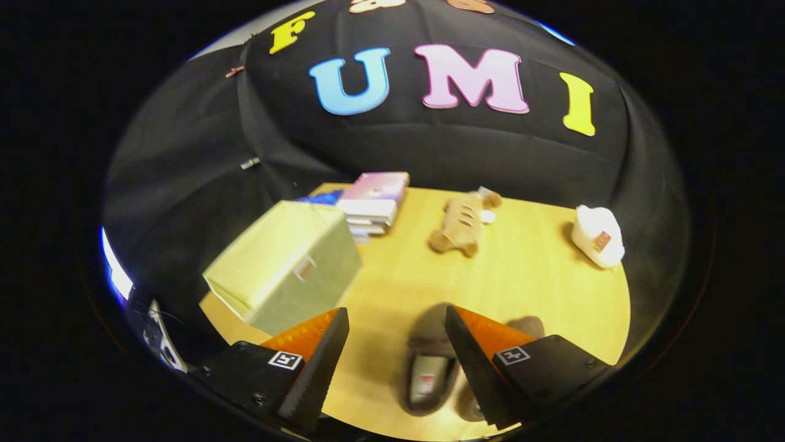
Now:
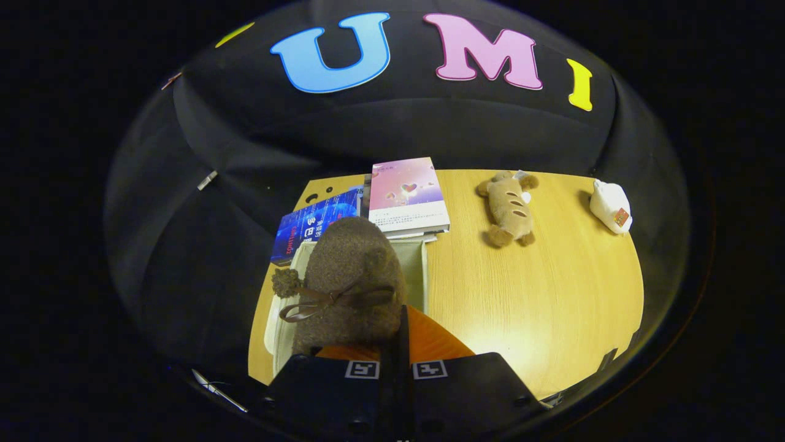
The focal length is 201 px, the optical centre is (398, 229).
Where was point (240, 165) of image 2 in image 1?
[275, 160]
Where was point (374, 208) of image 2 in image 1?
[343, 199]
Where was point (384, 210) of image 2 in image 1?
[349, 200]
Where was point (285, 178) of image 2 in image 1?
[309, 180]
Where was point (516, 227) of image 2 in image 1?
[457, 234]
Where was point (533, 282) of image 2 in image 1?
[461, 290]
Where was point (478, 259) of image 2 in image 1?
[413, 258]
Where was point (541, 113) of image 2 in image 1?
[530, 138]
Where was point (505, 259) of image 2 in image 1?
[441, 264]
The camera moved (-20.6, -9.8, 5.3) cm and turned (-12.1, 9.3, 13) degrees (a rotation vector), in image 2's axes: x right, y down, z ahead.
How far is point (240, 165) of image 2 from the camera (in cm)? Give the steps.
Same point in image 1: (275, 160)
Lens distortion: too large to triangulate
Depth by eye ≈ 57.2 cm
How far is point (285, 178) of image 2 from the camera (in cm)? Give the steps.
Same point in image 1: (309, 180)
Lens distortion: too large to triangulate
Depth by eye ≈ 69.8 cm
